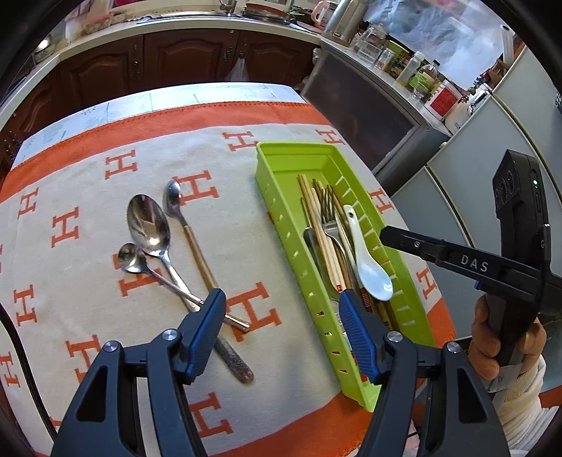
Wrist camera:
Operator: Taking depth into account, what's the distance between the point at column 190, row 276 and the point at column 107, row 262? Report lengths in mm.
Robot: 91 mm
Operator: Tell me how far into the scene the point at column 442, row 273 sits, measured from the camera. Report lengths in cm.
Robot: 51.3 cm
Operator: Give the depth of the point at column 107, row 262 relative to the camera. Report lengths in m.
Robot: 0.162 m
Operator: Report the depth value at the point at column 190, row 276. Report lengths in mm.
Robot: 187 mm
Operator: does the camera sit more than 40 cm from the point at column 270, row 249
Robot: no
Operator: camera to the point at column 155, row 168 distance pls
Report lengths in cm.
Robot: 22.4 cm
